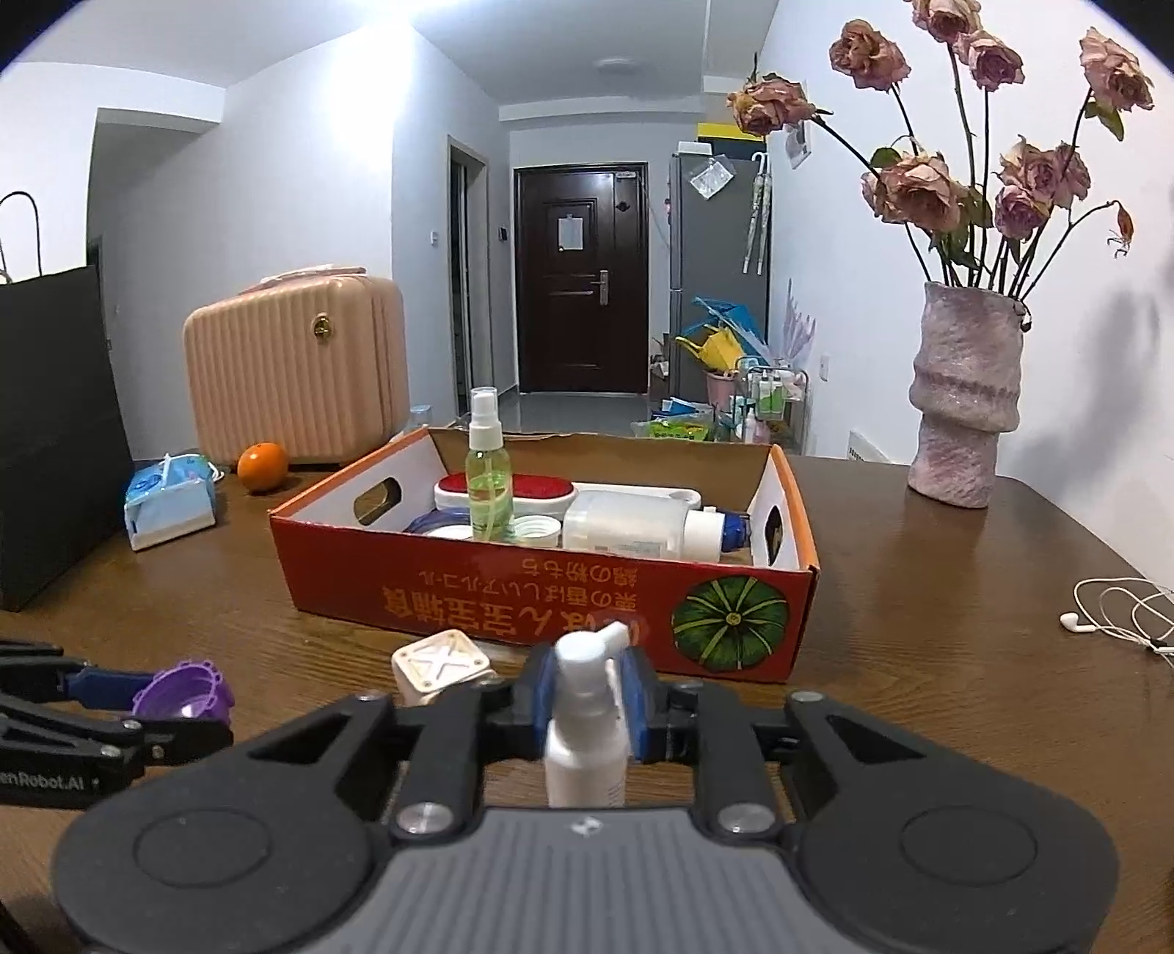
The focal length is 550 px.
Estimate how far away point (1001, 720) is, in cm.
22.0
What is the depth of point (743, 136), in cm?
239.8
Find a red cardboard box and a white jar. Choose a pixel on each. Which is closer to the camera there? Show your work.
Red cardboard box: at (727, 621), depth ≈ 25.6 cm
White jar: at (625, 525), depth ≈ 36.6 cm
Comparison: 25.6 < 36.6
Closer: red cardboard box
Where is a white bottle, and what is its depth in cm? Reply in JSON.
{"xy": [588, 750], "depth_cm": 12.6}
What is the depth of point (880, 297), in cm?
117.4
